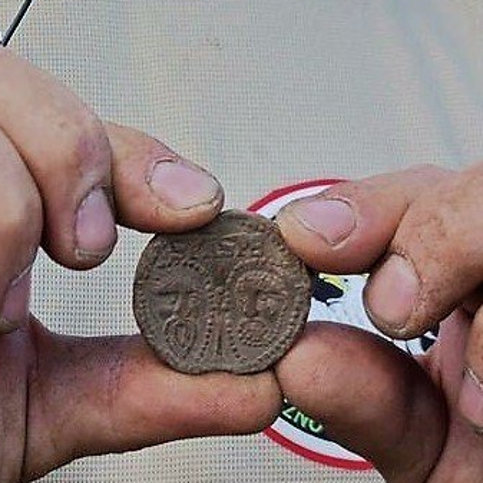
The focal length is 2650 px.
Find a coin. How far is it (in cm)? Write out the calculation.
Location: (221, 295)
Edges: (135, 308), (310, 283)
Span in the image = √((310 − 135)² + (308 − 283)²) = 177 px
Real span ≈ 3.8 cm
Depth = focal length × real span ÷ span in the image = 2650 × 3.8 ÷ 177 = 56.9 cm
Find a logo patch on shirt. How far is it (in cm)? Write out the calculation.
Location: (324, 308)
Edges: (318, 179), (330, 466)
Span in the image = √((330 − 318)² + (466 − 179)²) = 287 px
Real span ≈ 7.3 cm
Depth = focal length × real span ÷ span in the image = 2650 × 7.3 ÷ 287 = 67.4 cm
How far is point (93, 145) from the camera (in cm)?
54.4
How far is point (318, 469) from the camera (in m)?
0.67
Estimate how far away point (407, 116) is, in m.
0.71
